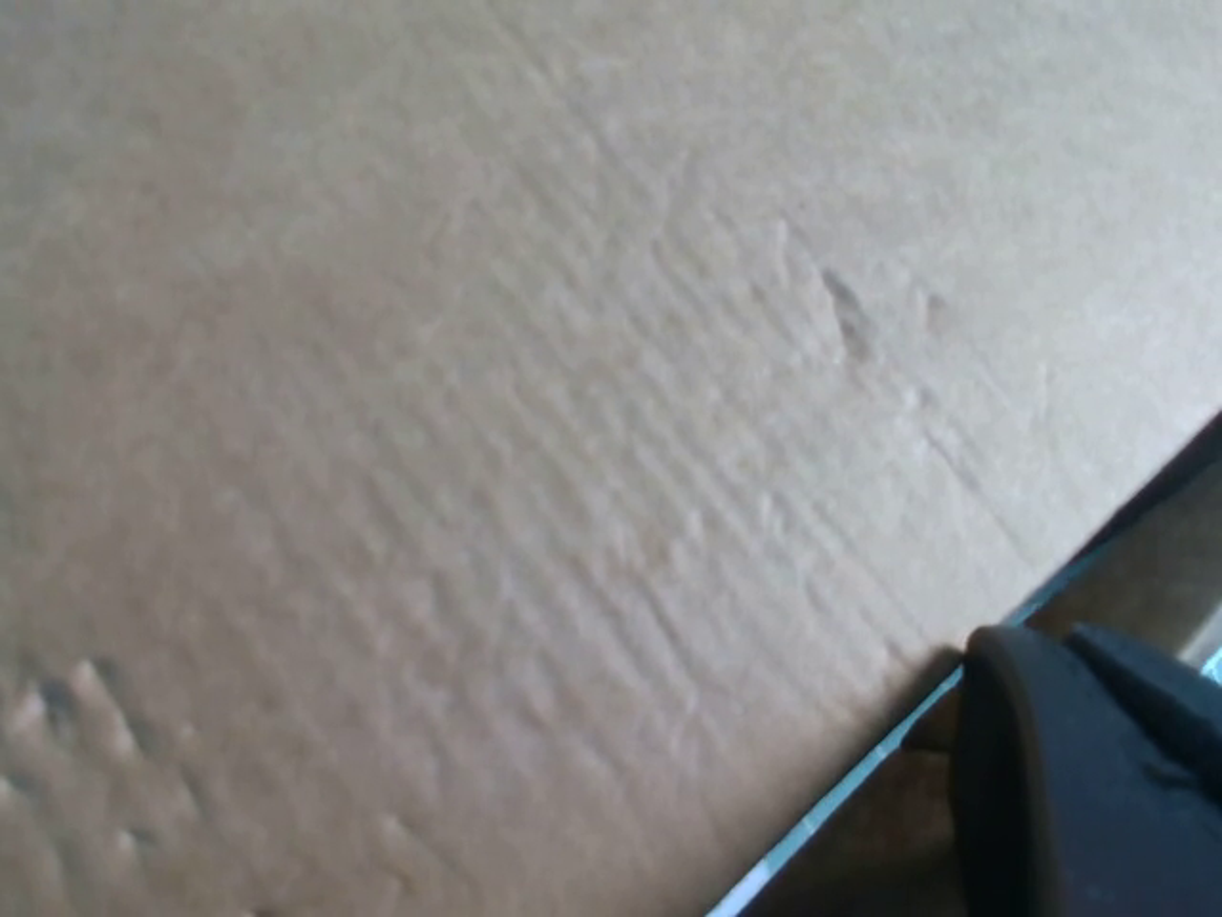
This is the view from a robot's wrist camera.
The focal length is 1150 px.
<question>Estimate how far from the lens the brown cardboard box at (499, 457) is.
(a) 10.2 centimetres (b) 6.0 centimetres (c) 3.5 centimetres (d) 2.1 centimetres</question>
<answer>(a) 10.2 centimetres</answer>
